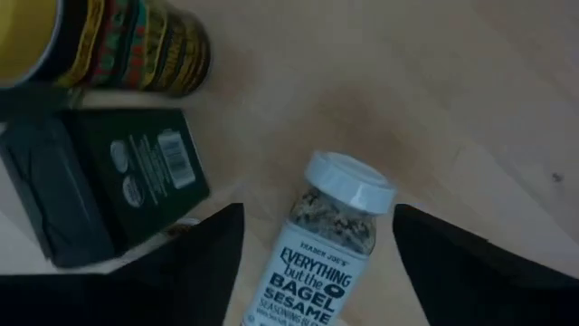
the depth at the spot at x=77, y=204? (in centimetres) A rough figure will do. Around 11 centimetres
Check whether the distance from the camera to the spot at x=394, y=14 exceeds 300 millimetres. No
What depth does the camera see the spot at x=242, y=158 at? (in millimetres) Around 180 millimetres
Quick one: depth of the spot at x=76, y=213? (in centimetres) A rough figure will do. Around 11 centimetres
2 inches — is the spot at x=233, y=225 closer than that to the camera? No
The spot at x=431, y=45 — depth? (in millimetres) Around 154 millimetres
